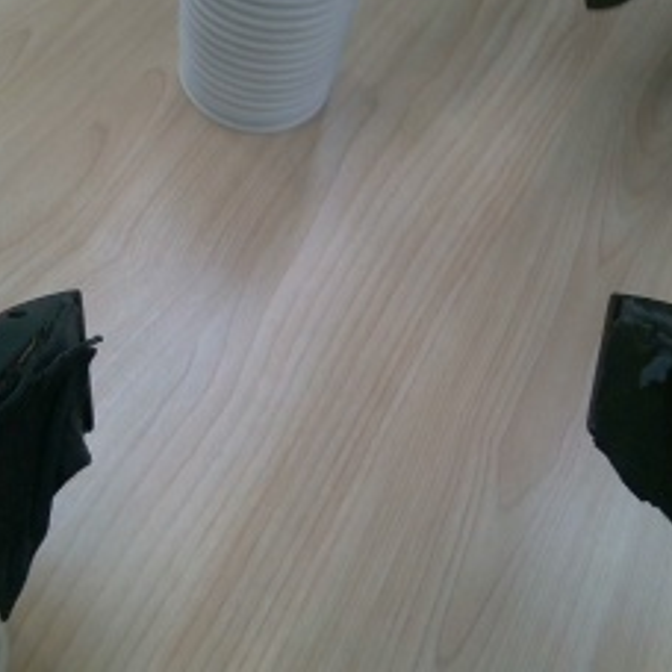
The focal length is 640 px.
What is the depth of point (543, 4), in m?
0.359
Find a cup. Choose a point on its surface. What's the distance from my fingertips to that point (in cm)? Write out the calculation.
Where the fingertips would meet: at (334, 329), depth: about 11.2 cm
Cup: at (266, 13), depth: about 23.8 cm
Ahead = object depth - fingertip depth = 23.8 - 11.2 = 12.6 cm
Right of the fingertips: about -1.4 cm
Down from the fingertips: about -11.6 cm
Straight-line distance = sqrt(ahead^2 + right^2 + down^2) = sqrt(12.6^2 + (-1.4)^2 + (-11.6)^2) = 17.2 cm
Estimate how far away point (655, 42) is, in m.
0.358
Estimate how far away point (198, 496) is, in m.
0.224
